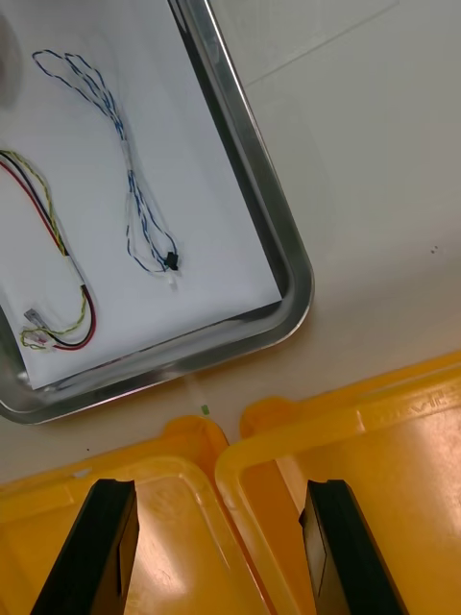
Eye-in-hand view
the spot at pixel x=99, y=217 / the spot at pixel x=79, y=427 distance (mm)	171
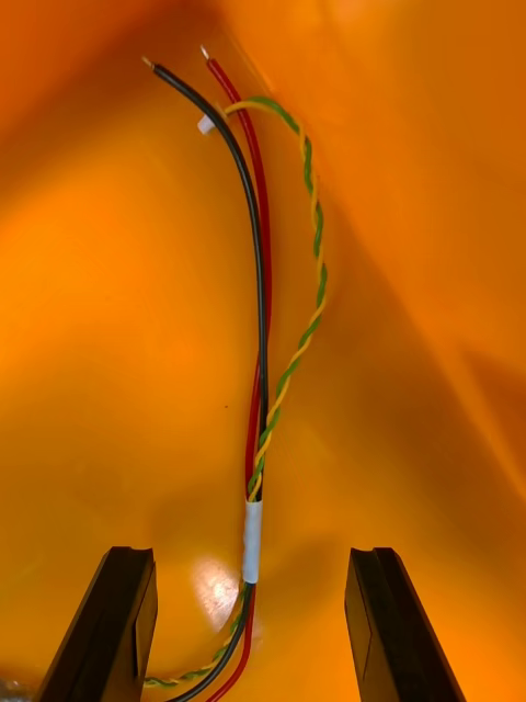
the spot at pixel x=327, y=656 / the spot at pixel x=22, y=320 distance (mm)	129
